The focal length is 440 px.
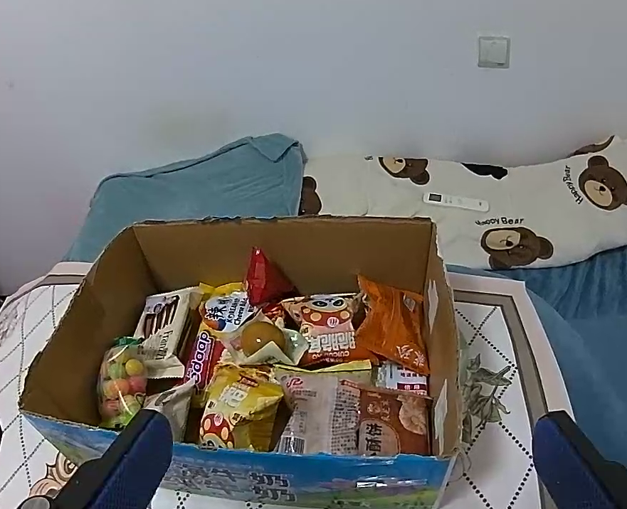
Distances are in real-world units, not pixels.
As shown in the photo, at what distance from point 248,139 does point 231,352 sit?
3.054 ft

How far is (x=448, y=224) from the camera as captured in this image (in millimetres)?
1031

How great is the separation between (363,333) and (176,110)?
3.431 feet

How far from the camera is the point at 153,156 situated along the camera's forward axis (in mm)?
1296

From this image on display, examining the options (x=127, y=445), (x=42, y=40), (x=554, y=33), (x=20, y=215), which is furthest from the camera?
(x=20, y=215)

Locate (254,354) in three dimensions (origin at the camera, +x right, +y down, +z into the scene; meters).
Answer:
(-0.052, 0.087, 0.377)

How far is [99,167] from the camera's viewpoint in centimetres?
133.7

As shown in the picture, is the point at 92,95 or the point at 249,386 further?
the point at 92,95

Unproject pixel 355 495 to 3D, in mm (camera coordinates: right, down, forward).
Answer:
(27, 171, 278)

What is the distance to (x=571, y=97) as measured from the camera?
981mm

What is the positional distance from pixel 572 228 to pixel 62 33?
148.8 cm

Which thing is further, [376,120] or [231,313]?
[376,120]

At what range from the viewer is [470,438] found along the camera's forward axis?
339 mm

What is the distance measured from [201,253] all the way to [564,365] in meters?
0.40

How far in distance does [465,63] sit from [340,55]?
0.32 meters

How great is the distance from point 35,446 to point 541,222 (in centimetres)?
106.1

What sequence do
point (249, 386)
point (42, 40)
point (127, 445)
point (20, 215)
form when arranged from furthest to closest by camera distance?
1. point (20, 215)
2. point (42, 40)
3. point (249, 386)
4. point (127, 445)

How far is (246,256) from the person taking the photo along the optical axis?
468 millimetres

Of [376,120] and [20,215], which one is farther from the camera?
[20,215]

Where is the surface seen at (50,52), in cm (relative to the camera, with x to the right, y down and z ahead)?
(-81.3, -62.7, 106.5)

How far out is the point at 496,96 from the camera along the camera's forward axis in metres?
1.03

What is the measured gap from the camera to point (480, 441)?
0.33 meters

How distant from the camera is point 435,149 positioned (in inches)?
45.93
